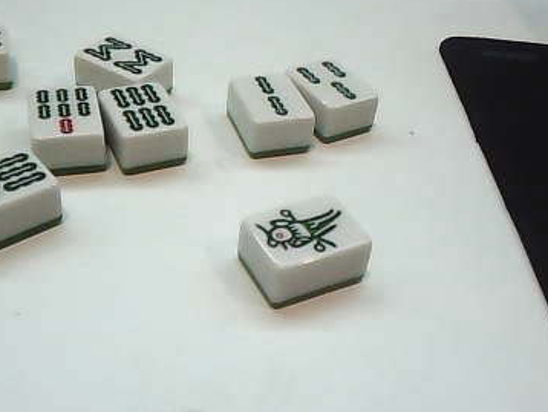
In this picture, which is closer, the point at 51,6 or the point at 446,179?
the point at 446,179

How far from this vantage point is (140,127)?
31.3 cm

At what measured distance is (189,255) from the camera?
0.938 feet

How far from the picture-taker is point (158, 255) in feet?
0.931

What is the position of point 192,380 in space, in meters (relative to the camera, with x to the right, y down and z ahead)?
(-0.028, 0.060, 0.241)

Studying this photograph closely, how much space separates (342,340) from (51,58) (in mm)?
244

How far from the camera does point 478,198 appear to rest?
0.336m

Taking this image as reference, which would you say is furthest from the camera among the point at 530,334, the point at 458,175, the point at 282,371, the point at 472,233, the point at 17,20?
the point at 17,20

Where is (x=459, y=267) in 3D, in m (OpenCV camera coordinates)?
(0.078, 0.025, 0.300)

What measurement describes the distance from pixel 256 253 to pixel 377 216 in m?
0.075

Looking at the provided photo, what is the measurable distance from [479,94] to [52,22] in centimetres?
26.5

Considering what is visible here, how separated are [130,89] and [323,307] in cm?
14.6

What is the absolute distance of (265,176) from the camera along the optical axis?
0.331m

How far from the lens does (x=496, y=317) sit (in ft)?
0.920

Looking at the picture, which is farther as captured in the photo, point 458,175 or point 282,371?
point 458,175

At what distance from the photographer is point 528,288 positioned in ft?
0.966

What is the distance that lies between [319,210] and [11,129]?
16.5 cm

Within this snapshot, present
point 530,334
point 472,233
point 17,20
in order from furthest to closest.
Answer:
1. point 17,20
2. point 472,233
3. point 530,334

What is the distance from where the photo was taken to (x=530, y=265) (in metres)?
0.304

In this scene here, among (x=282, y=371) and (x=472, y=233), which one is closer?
(x=282, y=371)

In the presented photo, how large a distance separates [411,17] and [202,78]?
6.83 inches

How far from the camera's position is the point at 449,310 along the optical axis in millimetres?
280

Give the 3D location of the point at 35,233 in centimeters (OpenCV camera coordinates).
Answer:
(-9.9, 1.2, 28.3)
